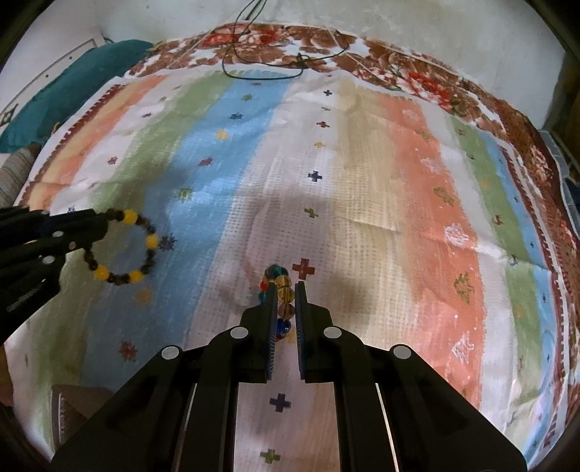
<question>Say the depth of pixel (326, 141).</question>
<answer>28.5 cm</answer>
<question>Work out how far pixel (426, 105) is from the camera's viewpoint.</question>
<answer>39.9 cm</answer>
<question>Please report the distance between the lens and pixel (152, 195).</question>
<answer>22.8 cm</answer>
